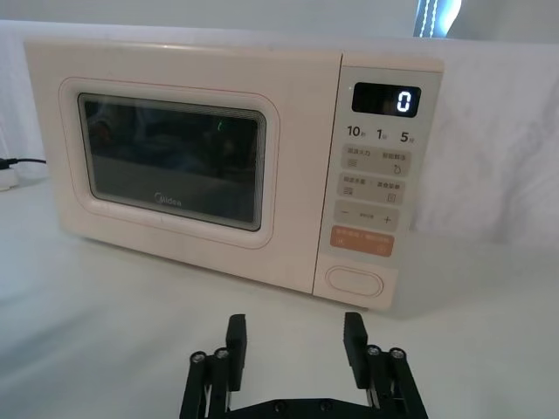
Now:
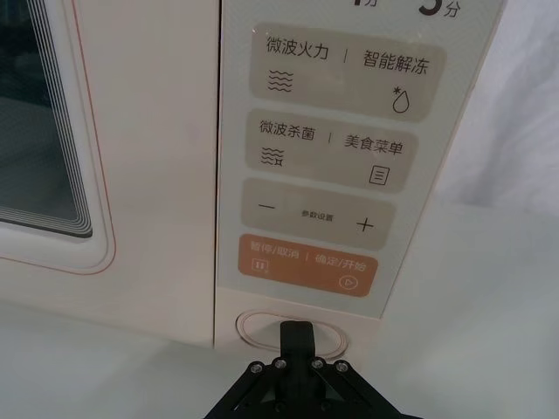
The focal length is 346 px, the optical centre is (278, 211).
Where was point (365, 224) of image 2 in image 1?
[387, 219]
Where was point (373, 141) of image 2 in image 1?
[388, 184]
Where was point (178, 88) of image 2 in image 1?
[313, 165]
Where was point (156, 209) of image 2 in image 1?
[295, 214]
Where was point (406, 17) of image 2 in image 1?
[396, 142]
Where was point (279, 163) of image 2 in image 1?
[350, 193]
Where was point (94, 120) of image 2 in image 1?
[276, 176]
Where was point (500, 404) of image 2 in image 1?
[476, 338]
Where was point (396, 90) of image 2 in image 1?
[395, 165]
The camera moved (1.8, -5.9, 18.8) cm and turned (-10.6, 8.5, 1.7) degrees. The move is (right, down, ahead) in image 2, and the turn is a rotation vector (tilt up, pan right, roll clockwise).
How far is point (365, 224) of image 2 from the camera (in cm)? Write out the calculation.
Same point in image 1: (387, 219)
Lens distortion: small
With the camera's turn undone = (387, 219) rotated by (10.6, -8.5, -1.7) degrees = (333, 153)
Disparity in y = 153 - 224 = -71 px
Pixels from centre = 153 - 211 = -58 px
Depth = (focal length · move down - pixels from centre · move ahead) / disparity = (346 · (-5.9) - (-58) · 18.8) / (-71) = (-2041.4 - (-1090.4)) / (-71) = -951 / (-71) = 13.4 cm
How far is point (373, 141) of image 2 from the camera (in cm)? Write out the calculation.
Same point in image 1: (388, 184)
Lens distortion: small
With the camera's turn undone = (388, 184) rotated by (10.6, -8.5, -1.7) degrees = (334, 117)
Disparity in x = 334 - 373 = -39 px
Pixels from centre = 334 - 278 = 56 px
Depth = (focal length · move right - pixels from centre · move ahead) / disparity = (346 · 1.8 - 56 · 18.8) / (-39) = (622.8 - 1052.8) / (-39) = -430 / (-39) = 11.0 cm
